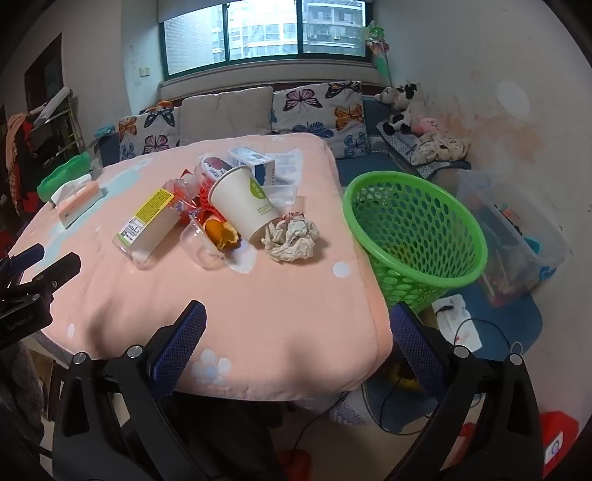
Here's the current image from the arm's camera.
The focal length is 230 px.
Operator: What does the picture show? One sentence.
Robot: A room with a cloth-covered table holding a pile of litter and packaging, with a basket beside it and robot grippers in the foreground.
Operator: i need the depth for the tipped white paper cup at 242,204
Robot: 26.9 cm.
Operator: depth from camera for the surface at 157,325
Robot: 20.7 cm.
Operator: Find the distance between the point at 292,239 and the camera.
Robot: 25.9 cm.
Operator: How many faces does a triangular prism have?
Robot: A triangular prism has five faces.
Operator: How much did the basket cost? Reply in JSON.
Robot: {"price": null, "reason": "The price can't be told from the photo."}
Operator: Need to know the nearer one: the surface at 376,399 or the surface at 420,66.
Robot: The surface at 376,399.
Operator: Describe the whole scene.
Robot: A table with a pink cloth stands in a room, with boxes, a paper cup, clear plastic and crumpled material piled on it. A green basket is to the right, and cushions and stuffed toys sit behind the table below a window. Black gripper parts with blue pads reach in from the bottom of the view.
